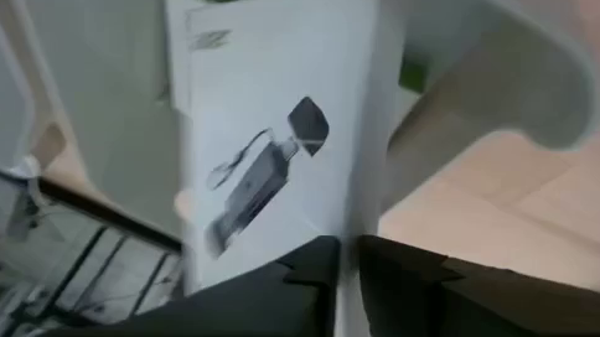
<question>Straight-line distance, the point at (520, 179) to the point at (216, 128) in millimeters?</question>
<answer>171 millimetres</answer>
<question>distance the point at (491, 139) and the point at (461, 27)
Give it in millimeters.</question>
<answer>69 millimetres</answer>
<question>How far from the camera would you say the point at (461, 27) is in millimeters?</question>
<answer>157 millimetres</answer>
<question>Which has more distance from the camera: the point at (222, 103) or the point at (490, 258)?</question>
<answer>the point at (490, 258)</answer>
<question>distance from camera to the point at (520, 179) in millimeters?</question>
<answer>219 millimetres</answer>
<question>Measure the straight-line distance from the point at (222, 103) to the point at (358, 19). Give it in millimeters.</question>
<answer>58 millimetres</answer>
